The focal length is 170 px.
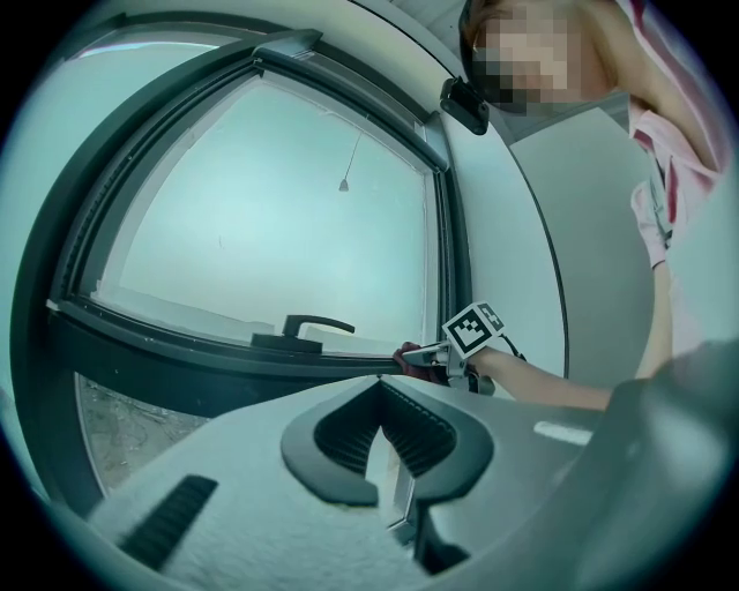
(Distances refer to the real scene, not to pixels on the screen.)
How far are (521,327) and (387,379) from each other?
500 mm

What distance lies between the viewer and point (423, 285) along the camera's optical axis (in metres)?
0.551

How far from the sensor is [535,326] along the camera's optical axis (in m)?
0.366

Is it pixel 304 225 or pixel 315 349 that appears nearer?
pixel 315 349

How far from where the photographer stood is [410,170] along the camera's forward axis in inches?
24.78

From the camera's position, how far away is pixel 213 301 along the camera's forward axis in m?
0.233

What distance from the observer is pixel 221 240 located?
25.0cm

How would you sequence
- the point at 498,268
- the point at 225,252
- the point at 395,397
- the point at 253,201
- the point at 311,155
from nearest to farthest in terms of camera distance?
the point at 395,397, the point at 225,252, the point at 253,201, the point at 311,155, the point at 498,268

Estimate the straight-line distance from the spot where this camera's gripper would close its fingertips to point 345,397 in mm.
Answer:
38

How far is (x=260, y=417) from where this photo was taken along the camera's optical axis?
0.191ft

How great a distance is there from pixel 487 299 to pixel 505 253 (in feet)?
0.518

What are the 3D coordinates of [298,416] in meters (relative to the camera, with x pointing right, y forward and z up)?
(-0.032, 0.062, -0.053)

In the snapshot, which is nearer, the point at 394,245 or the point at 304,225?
the point at 304,225

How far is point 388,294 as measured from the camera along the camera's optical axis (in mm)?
460

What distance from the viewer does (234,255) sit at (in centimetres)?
26.3

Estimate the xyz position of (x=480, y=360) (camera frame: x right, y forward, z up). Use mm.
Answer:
(171, 241, -109)

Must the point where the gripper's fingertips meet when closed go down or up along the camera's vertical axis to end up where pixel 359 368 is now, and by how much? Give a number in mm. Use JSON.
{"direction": "down", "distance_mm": 83}

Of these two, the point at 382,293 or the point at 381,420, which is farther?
the point at 382,293

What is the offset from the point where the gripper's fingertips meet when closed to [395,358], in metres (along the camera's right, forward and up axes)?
(0.041, 0.250, -0.089)

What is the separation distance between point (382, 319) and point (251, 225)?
0.358m

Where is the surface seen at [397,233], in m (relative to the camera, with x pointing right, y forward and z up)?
(0.076, 0.517, 0.179)

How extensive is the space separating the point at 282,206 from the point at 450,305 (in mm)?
499

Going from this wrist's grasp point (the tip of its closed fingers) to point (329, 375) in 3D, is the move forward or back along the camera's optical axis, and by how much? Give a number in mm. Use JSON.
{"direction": "forward", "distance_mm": 151}

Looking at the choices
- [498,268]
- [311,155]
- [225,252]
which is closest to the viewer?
[225,252]

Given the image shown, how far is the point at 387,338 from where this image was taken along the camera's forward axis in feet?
1.427

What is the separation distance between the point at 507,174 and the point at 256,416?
2.793 ft

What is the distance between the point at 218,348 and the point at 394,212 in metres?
0.545
